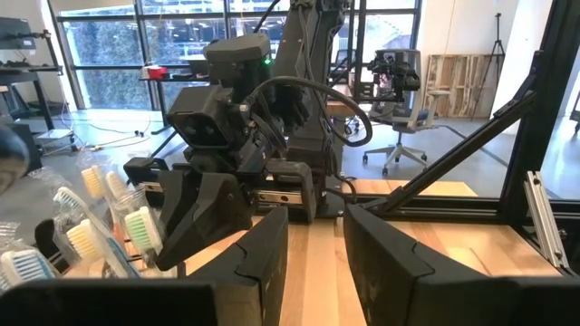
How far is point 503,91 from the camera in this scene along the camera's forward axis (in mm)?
3661

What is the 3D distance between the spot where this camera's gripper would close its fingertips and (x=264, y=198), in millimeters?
146

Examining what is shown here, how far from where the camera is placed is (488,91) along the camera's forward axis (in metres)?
3.943

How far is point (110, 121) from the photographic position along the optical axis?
4436mm

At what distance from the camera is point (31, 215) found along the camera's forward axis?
7.186 feet

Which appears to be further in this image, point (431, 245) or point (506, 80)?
point (506, 80)

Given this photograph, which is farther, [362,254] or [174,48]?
[174,48]

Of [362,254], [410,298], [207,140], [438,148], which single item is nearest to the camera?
[410,298]

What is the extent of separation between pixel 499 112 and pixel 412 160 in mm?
2766

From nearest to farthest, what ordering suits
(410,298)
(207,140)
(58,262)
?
(410,298) < (207,140) < (58,262)

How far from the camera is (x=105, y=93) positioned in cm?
470.2

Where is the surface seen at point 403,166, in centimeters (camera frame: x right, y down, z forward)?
(112.7, 0.4, 295.6)

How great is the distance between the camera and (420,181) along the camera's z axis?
52.0cm

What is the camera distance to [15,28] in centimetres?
312.2

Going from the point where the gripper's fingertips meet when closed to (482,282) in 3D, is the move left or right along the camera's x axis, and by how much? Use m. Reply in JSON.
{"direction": "right", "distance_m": 0.017}

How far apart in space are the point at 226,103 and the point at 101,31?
17.733 ft

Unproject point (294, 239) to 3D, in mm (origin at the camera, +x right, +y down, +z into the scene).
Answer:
(4, 126, 501)

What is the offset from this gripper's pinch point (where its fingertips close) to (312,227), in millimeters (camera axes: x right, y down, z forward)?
(27, 93, 423)

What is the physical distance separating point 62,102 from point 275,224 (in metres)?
5.737

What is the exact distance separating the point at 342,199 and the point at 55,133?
4.085 meters

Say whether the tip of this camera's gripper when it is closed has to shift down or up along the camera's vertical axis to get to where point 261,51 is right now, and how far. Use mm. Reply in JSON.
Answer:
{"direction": "up", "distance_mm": 124}

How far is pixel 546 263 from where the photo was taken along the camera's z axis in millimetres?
433

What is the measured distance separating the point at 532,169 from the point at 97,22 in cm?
552.6

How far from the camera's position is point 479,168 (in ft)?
9.512

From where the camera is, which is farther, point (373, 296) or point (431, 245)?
point (431, 245)

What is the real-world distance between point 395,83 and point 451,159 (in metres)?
1.377

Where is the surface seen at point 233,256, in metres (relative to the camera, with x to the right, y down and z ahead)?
(-0.013, 0.021, 0.067)
